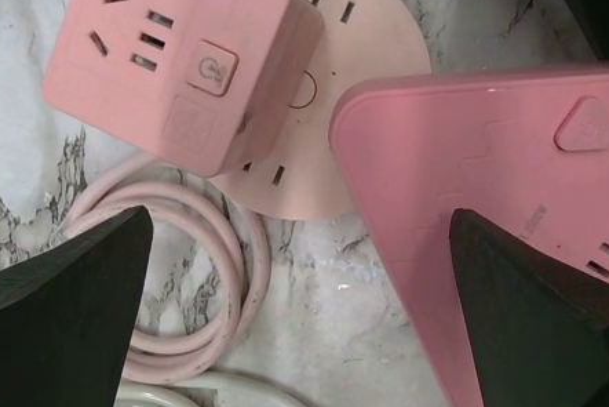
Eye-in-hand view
[request] After mirroring the image left-to-right, would the round peach socket disc sit to the right or left of the pink square adapter cube near (183, 50)?
[reply] left
[request] If this photo were rotated 90 degrees counterclockwise, would the round peach socket disc be above or below the pink square adapter cube near (183, 50)?
[reply] above
[request] After spinning the image half a turn, is the pink power strip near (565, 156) on the left-hand side?
[reply] yes
[request] If the pink power strip is the target, which direction of camera turn would worsen the aim, right or left?
[reply] left
[request] If the items were numbered upward starting from the bottom of the picture, which of the pink power strip or the pink square adapter cube near (183, 50) gets the larger number?
[reply] the pink square adapter cube
